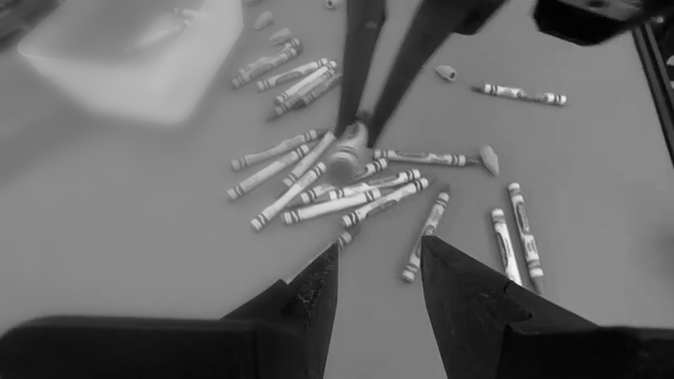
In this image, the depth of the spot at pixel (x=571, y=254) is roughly 25.3 cm.
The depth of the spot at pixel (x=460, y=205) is 27.3 cm.
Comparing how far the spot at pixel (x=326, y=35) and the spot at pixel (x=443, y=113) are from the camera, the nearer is the spot at pixel (x=443, y=113).
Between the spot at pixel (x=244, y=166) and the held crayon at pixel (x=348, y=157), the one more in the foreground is the held crayon at pixel (x=348, y=157).
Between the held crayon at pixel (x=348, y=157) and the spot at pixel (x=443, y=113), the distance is 25.6 cm.
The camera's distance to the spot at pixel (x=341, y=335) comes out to 22.4 cm.
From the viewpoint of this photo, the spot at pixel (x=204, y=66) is 32.4 cm away.
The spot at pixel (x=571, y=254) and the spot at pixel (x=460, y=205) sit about 8.7 cm from each other.
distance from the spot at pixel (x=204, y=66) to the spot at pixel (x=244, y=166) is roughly 11.4 cm
